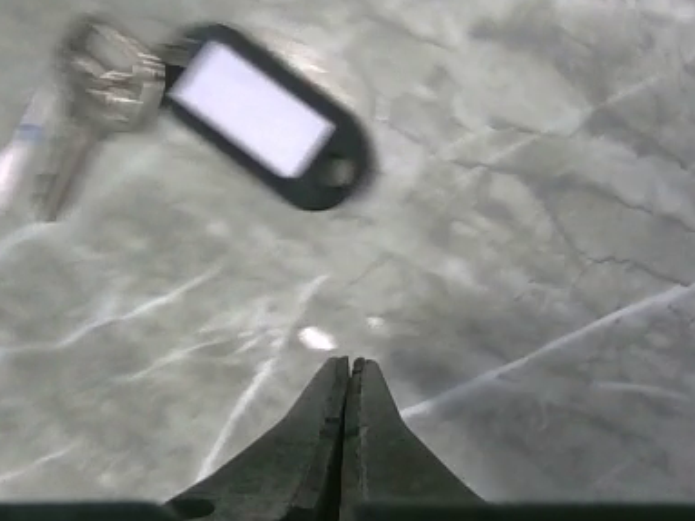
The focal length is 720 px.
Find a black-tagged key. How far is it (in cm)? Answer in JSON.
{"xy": [234, 91], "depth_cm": 15.1}
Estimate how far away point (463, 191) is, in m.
0.146
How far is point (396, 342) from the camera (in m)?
0.163
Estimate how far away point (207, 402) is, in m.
0.184
